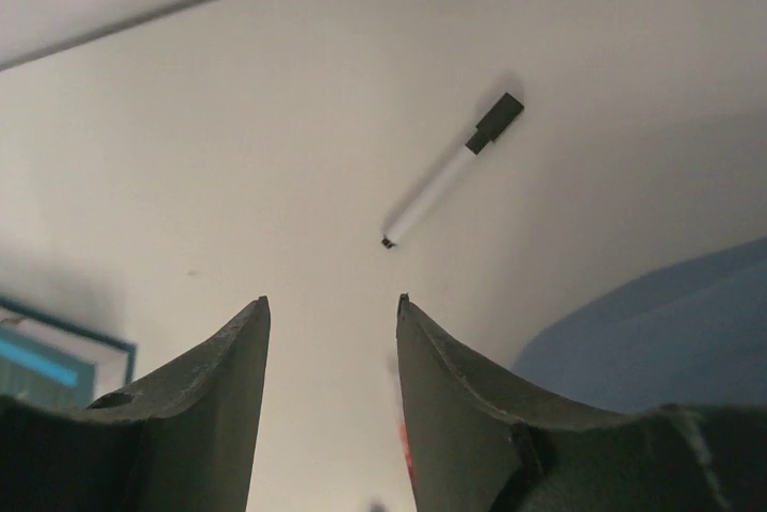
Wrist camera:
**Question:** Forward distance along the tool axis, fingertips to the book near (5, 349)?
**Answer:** about 7.9 centimeters

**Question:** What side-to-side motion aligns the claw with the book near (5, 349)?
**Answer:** left 24.7 centimeters

